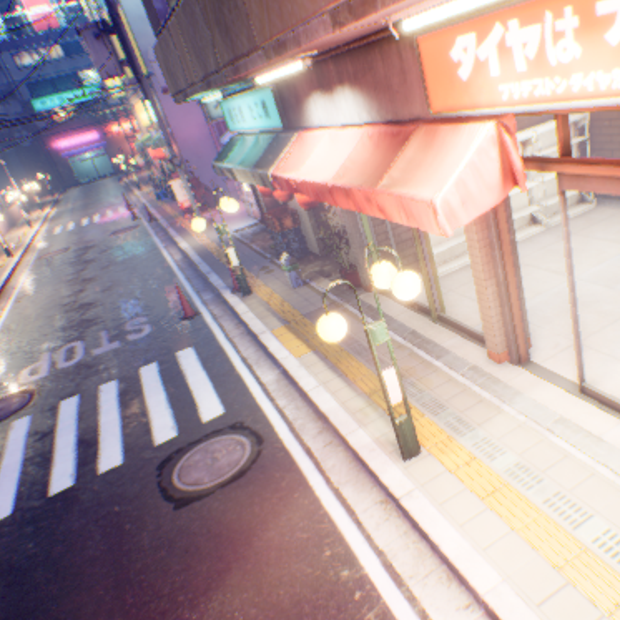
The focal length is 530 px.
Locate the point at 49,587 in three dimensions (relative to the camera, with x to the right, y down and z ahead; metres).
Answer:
(-2.74, 3.00, 6.20)

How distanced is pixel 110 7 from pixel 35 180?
50730mm

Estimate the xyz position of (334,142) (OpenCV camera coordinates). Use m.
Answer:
(0.41, -2.38, 7.63)

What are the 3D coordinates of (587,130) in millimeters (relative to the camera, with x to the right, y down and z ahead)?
(6090, -3932, 10889)

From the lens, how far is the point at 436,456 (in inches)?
221

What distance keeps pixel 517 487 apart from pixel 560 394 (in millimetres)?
1540

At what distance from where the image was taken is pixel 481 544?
14.5 ft

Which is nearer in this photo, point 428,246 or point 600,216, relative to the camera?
point 428,246

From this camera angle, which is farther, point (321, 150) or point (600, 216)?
point (600, 216)

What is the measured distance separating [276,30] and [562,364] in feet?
16.4

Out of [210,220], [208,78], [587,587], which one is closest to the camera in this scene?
[587,587]

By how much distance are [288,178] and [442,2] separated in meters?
4.82

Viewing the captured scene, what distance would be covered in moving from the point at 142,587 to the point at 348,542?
218 cm

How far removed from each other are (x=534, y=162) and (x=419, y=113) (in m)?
1.35

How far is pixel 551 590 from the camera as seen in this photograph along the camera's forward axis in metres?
3.82

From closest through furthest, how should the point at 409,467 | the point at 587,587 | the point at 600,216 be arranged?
the point at 587,587, the point at 409,467, the point at 600,216

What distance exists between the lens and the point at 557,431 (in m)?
5.28

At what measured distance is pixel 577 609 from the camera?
363 cm

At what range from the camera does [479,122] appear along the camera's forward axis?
15.3ft

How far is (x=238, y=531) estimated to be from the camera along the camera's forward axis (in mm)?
5954

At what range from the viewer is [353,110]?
23.1 feet

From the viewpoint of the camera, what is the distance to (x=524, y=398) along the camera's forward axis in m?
5.92
